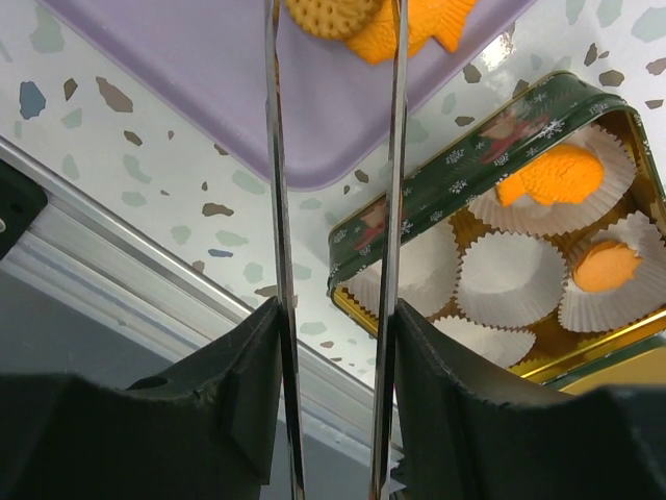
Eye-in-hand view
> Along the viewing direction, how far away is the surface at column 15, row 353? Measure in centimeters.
32.0 cm
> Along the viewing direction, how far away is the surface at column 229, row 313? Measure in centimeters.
30.7 cm
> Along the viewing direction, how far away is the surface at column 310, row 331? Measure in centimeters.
32.4 cm
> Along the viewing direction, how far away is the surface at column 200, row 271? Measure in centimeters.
28.3 cm
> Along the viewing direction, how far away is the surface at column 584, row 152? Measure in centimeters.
21.8 cm
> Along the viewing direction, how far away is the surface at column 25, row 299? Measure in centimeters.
28.8 cm
